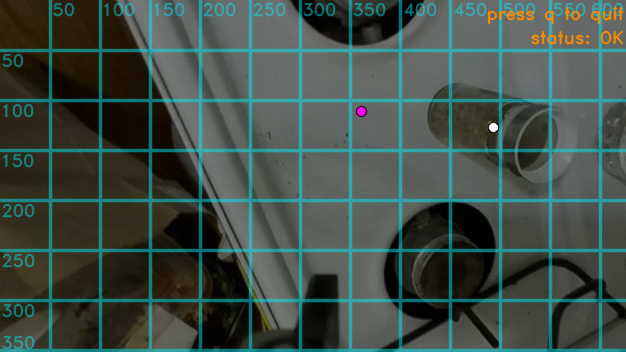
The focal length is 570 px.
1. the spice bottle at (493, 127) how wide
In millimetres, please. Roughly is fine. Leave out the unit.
43
